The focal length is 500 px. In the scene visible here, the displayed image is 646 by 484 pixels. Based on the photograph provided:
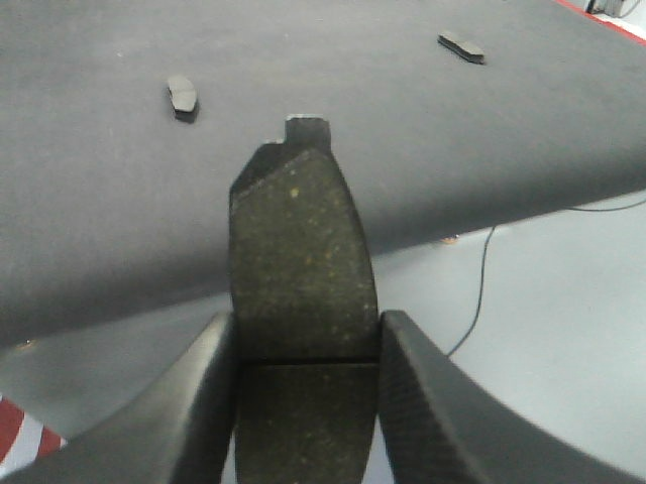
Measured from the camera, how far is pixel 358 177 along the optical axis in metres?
0.586

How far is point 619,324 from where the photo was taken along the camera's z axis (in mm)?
1448

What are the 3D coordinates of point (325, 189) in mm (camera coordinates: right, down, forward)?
(4, -7, 117)

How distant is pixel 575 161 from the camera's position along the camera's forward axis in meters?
0.636

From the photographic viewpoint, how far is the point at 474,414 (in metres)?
0.073

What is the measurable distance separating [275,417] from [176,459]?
2.14 inches

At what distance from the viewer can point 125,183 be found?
56.2 centimetres

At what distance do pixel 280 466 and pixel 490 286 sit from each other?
1.539m

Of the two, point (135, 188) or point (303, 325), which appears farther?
point (135, 188)

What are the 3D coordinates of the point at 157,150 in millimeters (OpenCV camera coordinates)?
(-184, -85, 607)

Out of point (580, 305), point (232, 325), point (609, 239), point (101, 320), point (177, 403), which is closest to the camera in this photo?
point (177, 403)

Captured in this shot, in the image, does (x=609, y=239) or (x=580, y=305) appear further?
(x=609, y=239)

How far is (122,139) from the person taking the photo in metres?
0.622

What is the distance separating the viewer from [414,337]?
0.341ft

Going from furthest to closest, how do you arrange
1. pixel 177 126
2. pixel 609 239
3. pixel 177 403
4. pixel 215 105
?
pixel 609 239 > pixel 215 105 > pixel 177 126 > pixel 177 403

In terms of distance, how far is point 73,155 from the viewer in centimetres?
59.3

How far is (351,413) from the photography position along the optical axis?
11.6cm

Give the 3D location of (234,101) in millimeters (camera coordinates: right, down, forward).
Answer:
(-105, -167, 697)

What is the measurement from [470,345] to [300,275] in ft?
4.530

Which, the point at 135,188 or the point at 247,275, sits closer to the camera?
the point at 247,275

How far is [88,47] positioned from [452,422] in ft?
2.885

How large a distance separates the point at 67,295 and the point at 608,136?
2.245 ft
